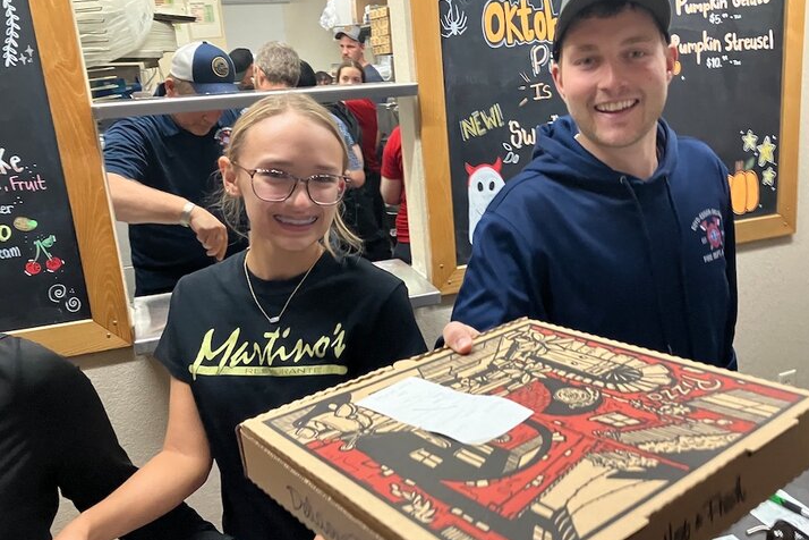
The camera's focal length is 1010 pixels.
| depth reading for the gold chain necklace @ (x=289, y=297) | 1.37 m |
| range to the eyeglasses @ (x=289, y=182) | 1.32 m |
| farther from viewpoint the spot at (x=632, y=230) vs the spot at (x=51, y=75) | the spot at (x=51, y=75) |
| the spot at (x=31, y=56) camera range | 1.68 m |
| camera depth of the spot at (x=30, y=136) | 1.71 m |
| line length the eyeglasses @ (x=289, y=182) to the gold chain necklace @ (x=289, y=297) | 0.16 m |
